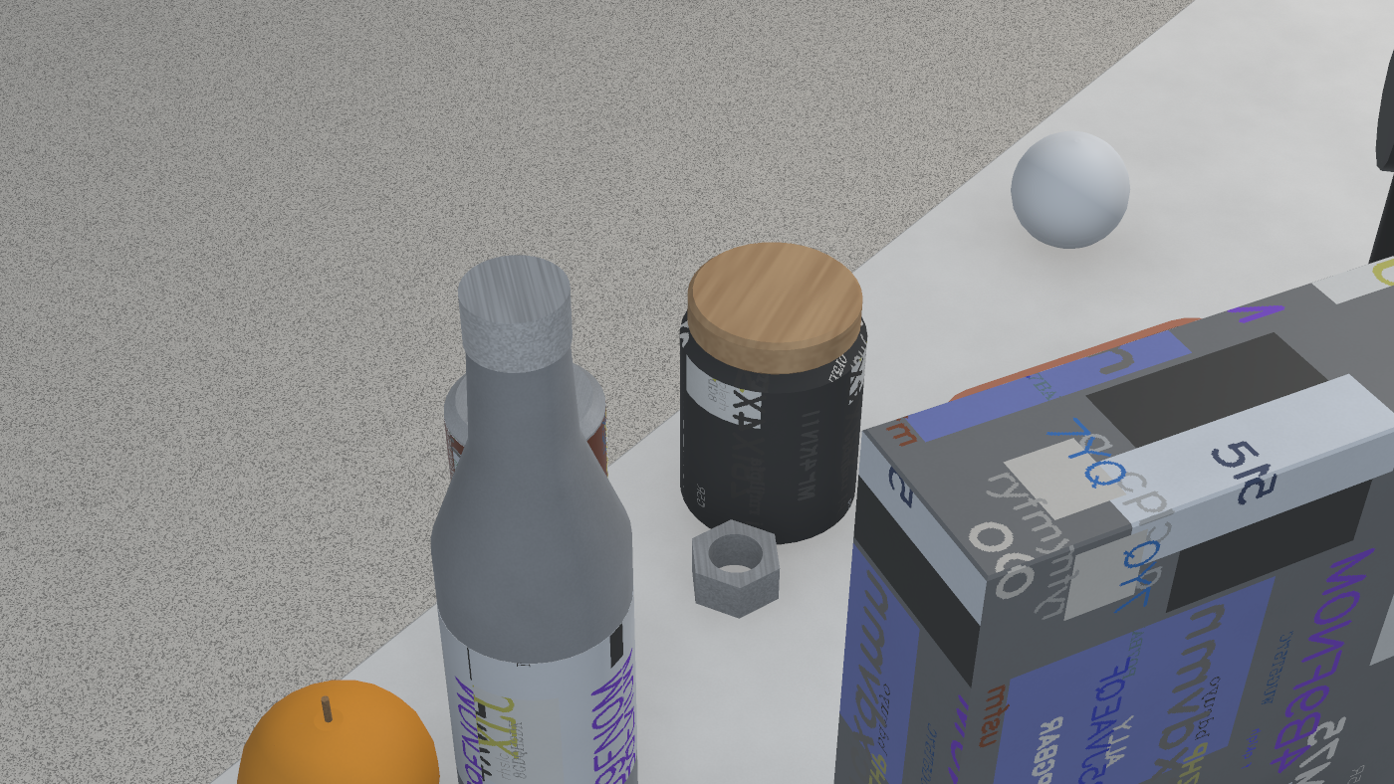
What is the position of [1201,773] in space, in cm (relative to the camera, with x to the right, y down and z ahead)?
(14.5, 10.9, 56.0)

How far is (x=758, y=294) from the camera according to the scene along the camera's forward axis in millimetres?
727

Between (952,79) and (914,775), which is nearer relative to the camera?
(914,775)

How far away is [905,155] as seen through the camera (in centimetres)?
207.4

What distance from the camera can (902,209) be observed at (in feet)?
6.557

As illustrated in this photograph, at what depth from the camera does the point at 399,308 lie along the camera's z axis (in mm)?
1869

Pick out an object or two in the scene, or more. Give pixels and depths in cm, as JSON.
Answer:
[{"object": "nut", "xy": [735, 551], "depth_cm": 76.1}, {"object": "ball", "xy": [1070, 189], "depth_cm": 88.8}]

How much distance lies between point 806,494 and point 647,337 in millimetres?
1093

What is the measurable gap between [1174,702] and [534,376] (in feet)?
0.637

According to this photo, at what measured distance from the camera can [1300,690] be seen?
55.7 centimetres

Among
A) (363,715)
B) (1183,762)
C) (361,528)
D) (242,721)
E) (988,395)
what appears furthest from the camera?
(361,528)

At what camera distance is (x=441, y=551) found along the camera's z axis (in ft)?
1.867

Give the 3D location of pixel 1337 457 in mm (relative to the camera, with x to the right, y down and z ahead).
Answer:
(161, 16, 490)

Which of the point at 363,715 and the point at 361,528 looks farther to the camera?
the point at 361,528

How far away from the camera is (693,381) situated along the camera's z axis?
0.734 meters

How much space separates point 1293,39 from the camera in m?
1.075

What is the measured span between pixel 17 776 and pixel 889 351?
2.872ft

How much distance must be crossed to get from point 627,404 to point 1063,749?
1261 mm
